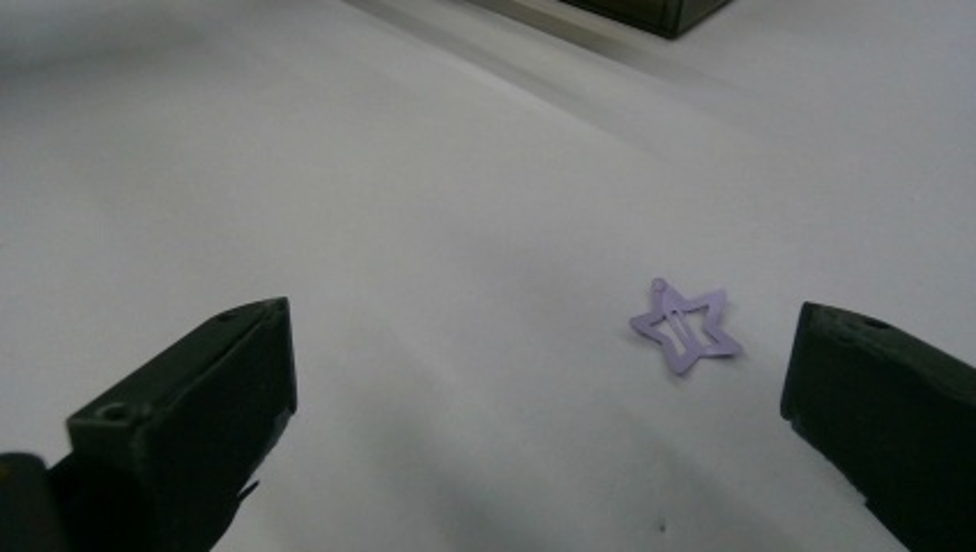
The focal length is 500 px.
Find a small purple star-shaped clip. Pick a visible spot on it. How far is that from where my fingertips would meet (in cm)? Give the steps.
Where the fingertips would meet: pixel (526, 305), depth ≈ 11.2 cm
Small purple star-shaped clip: pixel (668, 304), depth ≈ 14.3 cm
Forward = object depth - fingertip depth = 14.3 - 11.2 = 3.1 cm
Right of the fingertips ≈ 4.3 cm
Down from the fingertips ≈ 0.2 cm
Distance = √(forward² + right² + down²) = √(3.1² + 4.3² + 0.2²) = 5.3 cm
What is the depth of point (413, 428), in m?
0.130
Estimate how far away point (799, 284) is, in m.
0.142
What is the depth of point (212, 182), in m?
0.200
